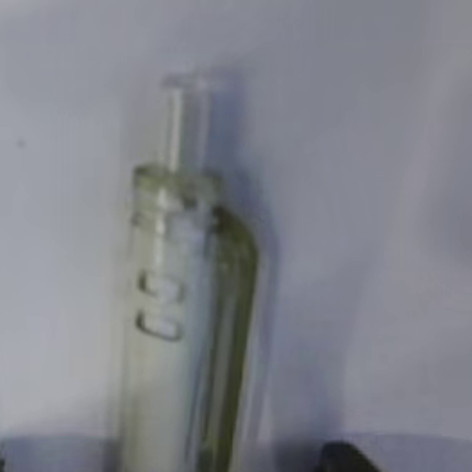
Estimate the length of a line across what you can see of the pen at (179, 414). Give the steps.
Physical size ≈ 1.5 cm
Edges: (122, 410), (236, 419)
Apparent size = √((236 - 122)² + (419 - 410)²) = 114 px
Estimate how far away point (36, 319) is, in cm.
11.5
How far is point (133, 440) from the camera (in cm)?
11.2
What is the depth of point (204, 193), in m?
0.102
